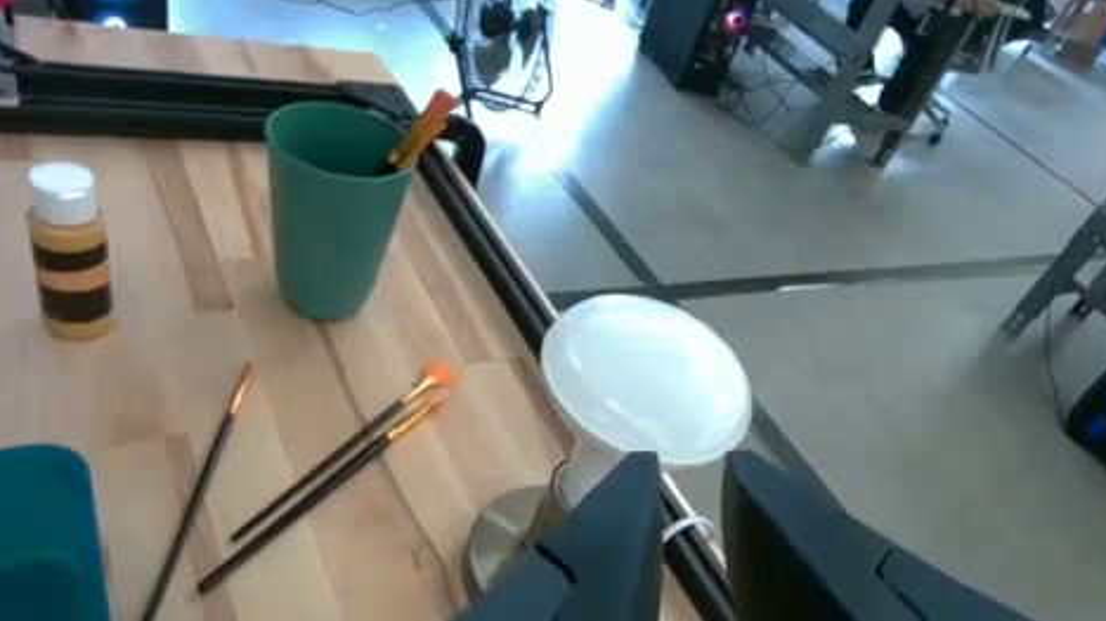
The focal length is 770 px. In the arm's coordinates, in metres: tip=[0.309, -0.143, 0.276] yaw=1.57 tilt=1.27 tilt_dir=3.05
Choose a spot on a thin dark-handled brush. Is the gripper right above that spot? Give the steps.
Thin dark-handled brush: at (237, 400)
Where the gripper would land: below the picture
Error right in the picture: about -0.165 m
Error up in the picture: about 0.255 m
Picture right, in the arm's axes = (cos(yaw), sin(yaw)) = (cos(1.57), sin(1.57)) = (0.001, 1.000)
Picture up, in the arm's axes = (-sin(yaw), cos(yaw)) = (-1.000, 0.001)
Move = error right * picture right + error up * picture up = -0.165 * (0.001, 1.000) + 0.255 * (-1.000, 0.001) = (-0.255, -0.165) m
New position = tip + move = (0.309, -0.143) + (-0.255, -0.165) = (0.054, -0.308) m
Length of the move = sqrt((-0.255)^2 + (-0.165)^2) = 0.304 m
Lined up (within 0.02 m)? 0.304 >= 0.02, so no
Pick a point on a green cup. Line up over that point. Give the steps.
Green cup: at (336, 204)
Where the gripper would land: below the picture
Error right in the picture: about -0.139 m
Error up in the picture: about 0.330 m
Picture right, in the arm's axes = (cos(yaw), sin(yaw)) = (cos(1.57), sin(1.57)) = (0.001, 1.000)
Picture up, in the arm's axes = (-sin(yaw), cos(yaw)) = (-1.000, 0.001)
Move = error right * picture right + error up * picture up = -0.139 * (0.001, 1.000) + 0.330 * (-1.000, 0.001) = (-0.330, -0.139) m
New position = tip + move = (0.309, -0.143) + (-0.330, -0.139) = (-0.021, -0.282) m
Length of the move = sqrt((-0.330)^2 + (-0.139)^2) = 0.358 m
Lined up to begin with (within 0.02 m)? 0.358 >= 0.02, so no
